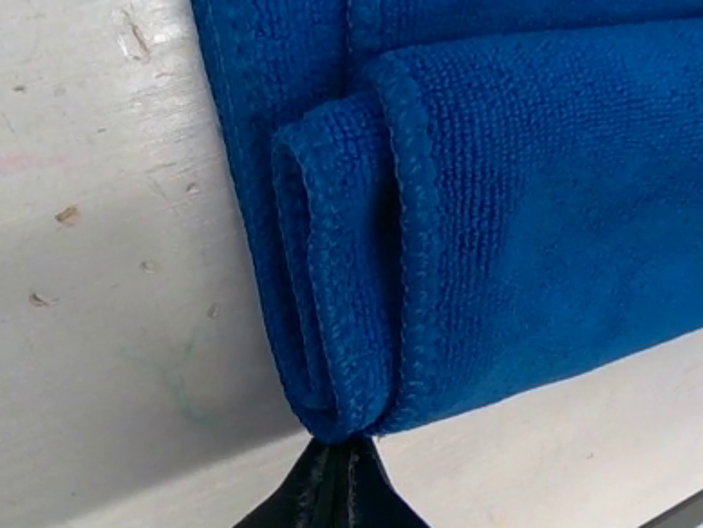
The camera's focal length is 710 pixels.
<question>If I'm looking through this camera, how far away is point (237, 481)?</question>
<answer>0.154m.</answer>
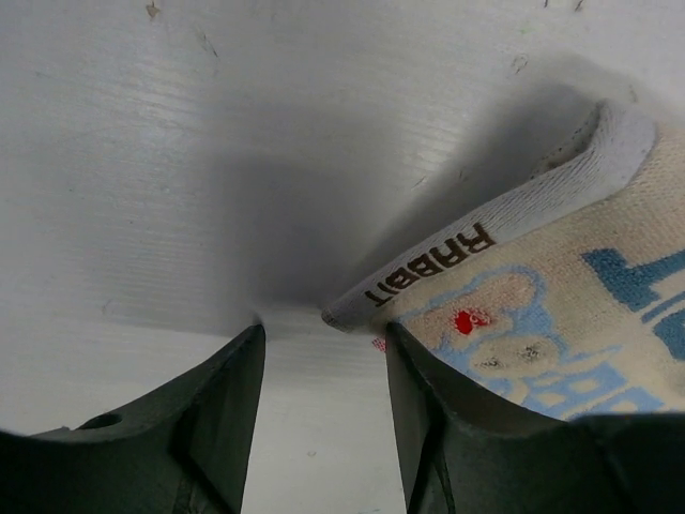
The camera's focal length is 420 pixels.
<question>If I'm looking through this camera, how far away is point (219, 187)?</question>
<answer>0.113m.</answer>
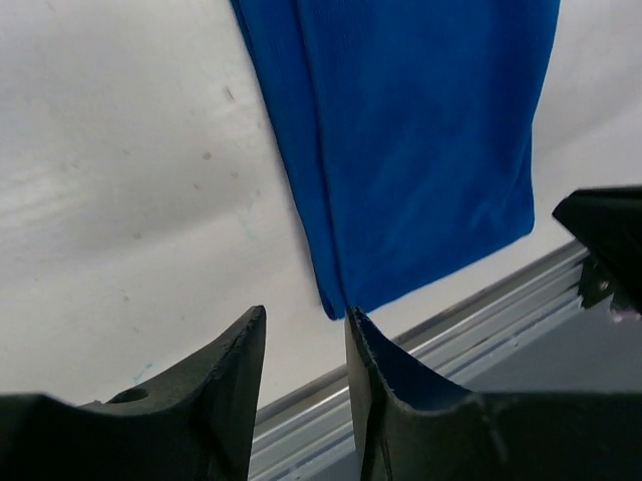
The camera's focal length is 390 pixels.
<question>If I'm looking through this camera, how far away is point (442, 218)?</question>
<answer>0.244m.</answer>
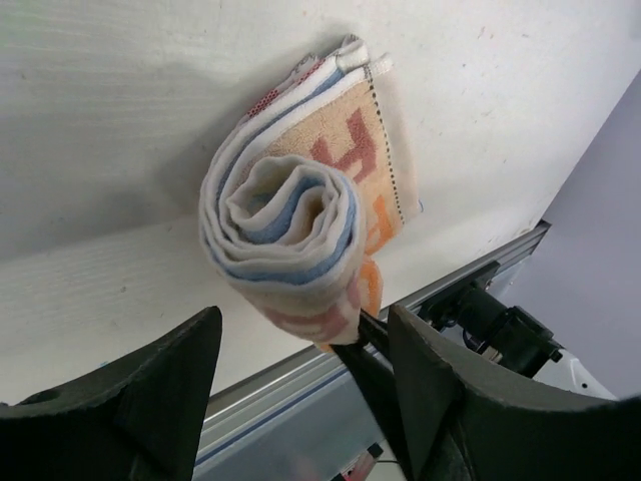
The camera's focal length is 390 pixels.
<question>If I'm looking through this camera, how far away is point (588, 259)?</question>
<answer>0.700m.</answer>
